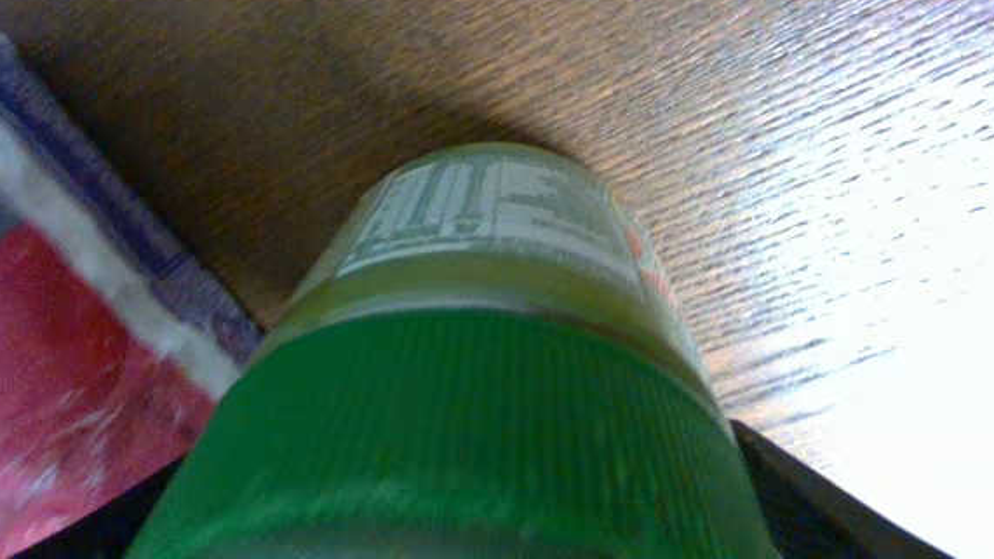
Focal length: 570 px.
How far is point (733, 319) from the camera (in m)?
0.125
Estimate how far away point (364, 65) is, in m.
0.107
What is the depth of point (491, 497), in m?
0.046
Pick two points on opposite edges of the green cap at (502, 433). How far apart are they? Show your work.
Actual size ≈ 5.9 cm
Endpoints: (204, 433), (725, 433)
Size in the image = 725 − 204 = 521 px
